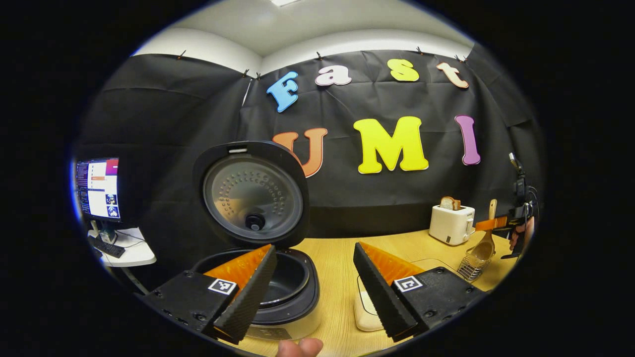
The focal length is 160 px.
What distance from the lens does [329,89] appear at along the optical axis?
2.396ft

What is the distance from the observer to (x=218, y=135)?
78.3cm

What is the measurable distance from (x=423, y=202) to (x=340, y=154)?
0.451 meters

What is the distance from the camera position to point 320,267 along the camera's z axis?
0.420 meters

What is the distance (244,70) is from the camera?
85.0 centimetres

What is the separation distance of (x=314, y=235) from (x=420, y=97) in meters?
0.942

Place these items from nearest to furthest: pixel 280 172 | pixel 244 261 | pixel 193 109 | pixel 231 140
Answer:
pixel 244 261
pixel 280 172
pixel 193 109
pixel 231 140

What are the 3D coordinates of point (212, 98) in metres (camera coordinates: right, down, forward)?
(-0.654, -0.582, 0.696)

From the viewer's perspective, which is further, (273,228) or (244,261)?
(273,228)

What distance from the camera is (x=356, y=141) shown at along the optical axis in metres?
0.674

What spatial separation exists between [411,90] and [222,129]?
3.573 ft

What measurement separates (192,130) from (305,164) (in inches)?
27.21

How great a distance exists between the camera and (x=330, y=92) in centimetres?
72.7

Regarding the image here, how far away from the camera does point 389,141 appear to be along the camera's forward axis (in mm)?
611

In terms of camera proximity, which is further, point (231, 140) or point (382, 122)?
point (231, 140)

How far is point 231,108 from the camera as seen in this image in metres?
0.844

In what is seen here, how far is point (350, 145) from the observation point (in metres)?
0.686

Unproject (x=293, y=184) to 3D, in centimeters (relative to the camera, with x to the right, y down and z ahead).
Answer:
(-3.5, 0.7, 24.3)

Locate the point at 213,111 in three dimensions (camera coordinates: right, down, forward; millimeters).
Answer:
(-636, -478, 729)

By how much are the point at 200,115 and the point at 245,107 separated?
1.112ft

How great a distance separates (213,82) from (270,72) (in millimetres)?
453

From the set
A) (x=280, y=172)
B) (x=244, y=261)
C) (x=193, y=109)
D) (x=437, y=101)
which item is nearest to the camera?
(x=244, y=261)

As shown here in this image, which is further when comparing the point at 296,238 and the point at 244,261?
the point at 296,238
